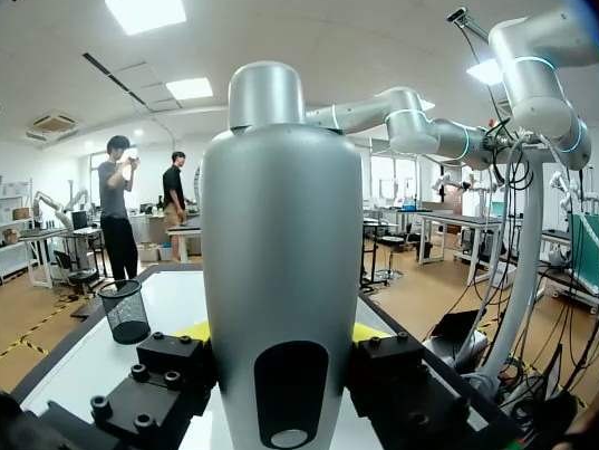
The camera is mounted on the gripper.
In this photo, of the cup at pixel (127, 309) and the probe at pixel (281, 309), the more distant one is the cup.
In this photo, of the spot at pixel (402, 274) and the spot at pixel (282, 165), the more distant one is the spot at pixel (402, 274).
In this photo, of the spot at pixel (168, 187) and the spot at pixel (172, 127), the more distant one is the spot at pixel (172, 127).
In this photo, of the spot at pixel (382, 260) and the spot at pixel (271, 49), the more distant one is the spot at pixel (382, 260).
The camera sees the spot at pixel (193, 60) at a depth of 2.0 m.
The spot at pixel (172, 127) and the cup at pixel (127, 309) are 4.9 m apart.
